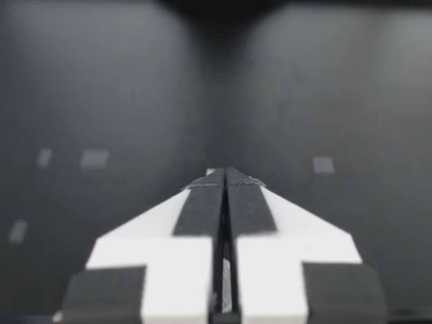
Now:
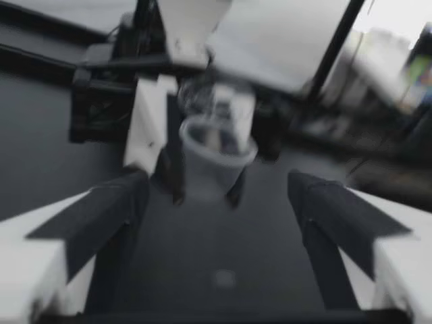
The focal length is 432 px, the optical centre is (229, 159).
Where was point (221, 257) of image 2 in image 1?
[318, 145]
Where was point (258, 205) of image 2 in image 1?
[352, 84]
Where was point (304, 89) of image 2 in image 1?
out of view
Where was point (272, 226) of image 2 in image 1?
[368, 105]
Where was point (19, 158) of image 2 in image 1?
[115, 81]
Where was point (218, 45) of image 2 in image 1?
out of view
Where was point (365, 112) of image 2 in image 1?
out of view
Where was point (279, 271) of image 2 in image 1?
[380, 151]
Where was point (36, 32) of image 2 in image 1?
out of view
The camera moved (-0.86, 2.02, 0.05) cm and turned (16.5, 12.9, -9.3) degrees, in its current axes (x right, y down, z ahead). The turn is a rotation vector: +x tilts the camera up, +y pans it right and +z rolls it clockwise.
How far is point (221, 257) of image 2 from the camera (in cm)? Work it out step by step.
Match in image 1: (318, 145)
Lens distortion: small
With the camera's turn undone = (318, 145) rotated by (-16.5, -12.9, 9.3) degrees = (211, 278)
Shift in y = 278 − 257 = 21 px
Pixels from centre = 278 − 159 = 119 px
Depth = (focal length × move down − pixels from centre × move ahead) / shift = (432 × 2.02 − 119 × 0.05) / 21 = (872.64 − 5.95) / 21 = 866.69 / 21 = 41.3 cm
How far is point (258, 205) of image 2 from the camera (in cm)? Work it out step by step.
Match in image 1: (352, 84)
Lens distortion: small
With the camera's turn undone = (352, 84) rotated by (-16.5, -12.9, 9.3) degrees = (251, 222)
Shift in y = 222 − 205 = 17 px
Pixels from centre = 222 − 159 = 63 px
Depth = (focal length × move down − pixels from centre × move ahead) / shift = (432 × 2.02 − 63 × 0.05) / 17 = (872.64 − 3.15) / 17 = 869.49 / 17 = 51.1 cm
